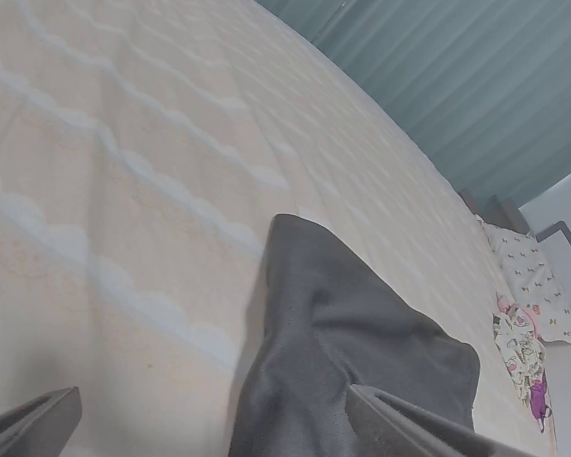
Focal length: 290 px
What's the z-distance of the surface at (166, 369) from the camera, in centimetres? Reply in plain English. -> Close to 10.9 centimetres.
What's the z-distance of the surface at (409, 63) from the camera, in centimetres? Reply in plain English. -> Close to 138.8 centimetres.
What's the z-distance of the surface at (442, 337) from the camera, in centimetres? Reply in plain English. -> Close to 29.4 centimetres.
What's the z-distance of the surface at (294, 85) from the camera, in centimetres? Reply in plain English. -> Close to 50.1 centimetres.
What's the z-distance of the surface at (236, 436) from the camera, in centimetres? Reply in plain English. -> Close to 11.2 centimetres.
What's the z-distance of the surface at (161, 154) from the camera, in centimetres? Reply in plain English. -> Close to 18.1 centimetres.
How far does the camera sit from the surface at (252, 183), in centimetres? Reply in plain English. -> About 22.7 centimetres from the camera.
